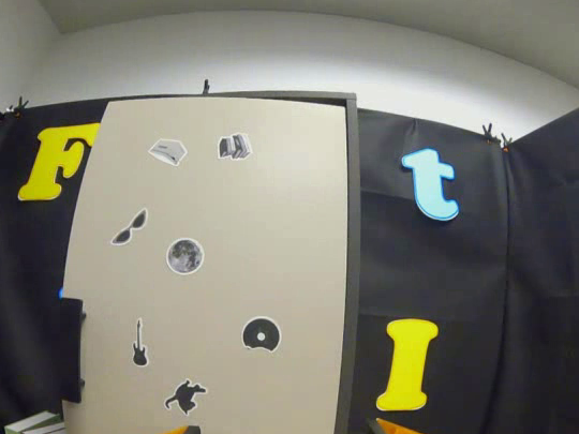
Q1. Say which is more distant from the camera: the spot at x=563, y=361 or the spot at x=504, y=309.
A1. The spot at x=504, y=309.

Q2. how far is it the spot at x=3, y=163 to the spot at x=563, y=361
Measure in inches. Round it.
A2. I get 69 inches.

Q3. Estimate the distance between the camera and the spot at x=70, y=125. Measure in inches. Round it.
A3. Depth: 37 inches.

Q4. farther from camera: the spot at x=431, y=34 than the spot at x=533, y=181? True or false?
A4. True

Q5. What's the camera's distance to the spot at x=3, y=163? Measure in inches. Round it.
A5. 34 inches or so.

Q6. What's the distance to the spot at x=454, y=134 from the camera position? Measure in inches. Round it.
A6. That's 42 inches.

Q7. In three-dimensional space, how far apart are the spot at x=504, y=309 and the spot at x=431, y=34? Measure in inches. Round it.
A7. Around 54 inches.

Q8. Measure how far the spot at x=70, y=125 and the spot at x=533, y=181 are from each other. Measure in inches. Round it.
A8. Approximately 58 inches.

